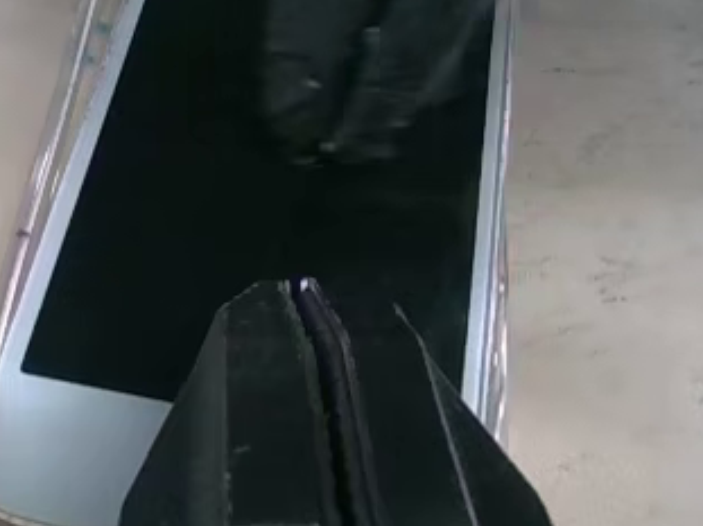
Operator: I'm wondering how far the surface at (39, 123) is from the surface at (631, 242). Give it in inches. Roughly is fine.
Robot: approx. 3 in
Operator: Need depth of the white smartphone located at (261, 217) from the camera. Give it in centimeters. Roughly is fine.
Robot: approx. 11 cm
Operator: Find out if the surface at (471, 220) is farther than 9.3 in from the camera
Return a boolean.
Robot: false
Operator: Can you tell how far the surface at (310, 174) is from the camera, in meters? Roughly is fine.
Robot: approx. 0.11 m
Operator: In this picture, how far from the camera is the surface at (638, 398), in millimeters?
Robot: approx. 112 mm
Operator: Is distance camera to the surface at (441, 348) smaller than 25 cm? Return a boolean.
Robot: true
